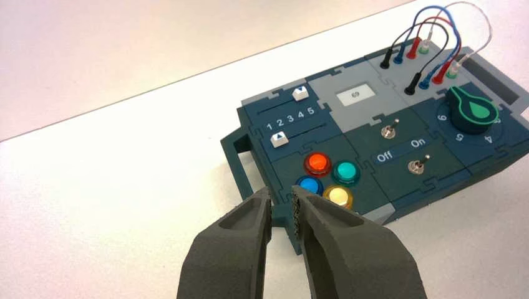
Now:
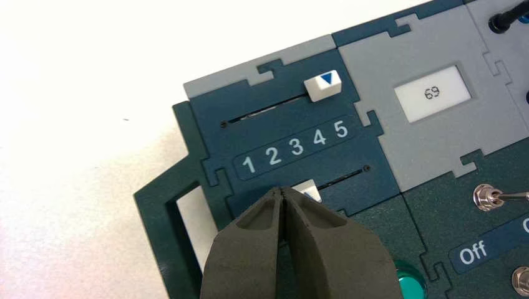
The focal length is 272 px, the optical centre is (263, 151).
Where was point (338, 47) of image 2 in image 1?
[307, 82]
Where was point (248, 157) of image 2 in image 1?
[269, 124]
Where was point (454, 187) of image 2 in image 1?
[370, 130]
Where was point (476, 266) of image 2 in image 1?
[387, 162]
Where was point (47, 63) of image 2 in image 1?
[173, 117]
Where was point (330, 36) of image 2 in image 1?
[304, 78]
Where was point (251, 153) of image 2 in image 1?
[270, 122]
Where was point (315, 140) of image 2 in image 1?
[299, 115]
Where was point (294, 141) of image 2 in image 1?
[289, 116]
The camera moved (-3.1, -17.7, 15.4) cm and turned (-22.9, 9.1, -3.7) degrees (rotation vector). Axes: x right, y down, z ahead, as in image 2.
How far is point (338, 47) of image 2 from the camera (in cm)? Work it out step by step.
In image 1: (307, 82)
Lens distortion: small
Without the rotation = (307, 82) rotated by (22.9, -9.1, 3.7) degrees = (277, -50)
Shift in y = -50 − 47 = -97 px
Pixels from centre = -50 − 151 = -201 px
Depth = (focal length × move down − pixels from centre × move ahead) ÷ shift = (272 × (-17.7) − (-201) × 15.4) ÷ (-97) = (-4814.4 − (-3095.4)) ÷ (-97) = -1719 ÷ (-97) = 17.7 cm
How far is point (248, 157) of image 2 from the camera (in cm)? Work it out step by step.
In image 1: (269, 124)
Lens distortion: small
Without the rotation = (269, 124) rotated by (22.9, -9.1, 3.7) degrees = (229, 1)
Shift in y = 1 − 157 = -156 px
Pixels from centre = 1 − 151 = -150 px
Depth = (focal length × move down − pixels from centre × move ahead) ÷ shift = (272 × (-17.7) − (-150) × 15.4) ÷ (-156) = (-4814.4 − (-2310)) ÷ (-156) = -2504.4 ÷ (-156) = 16.1 cm
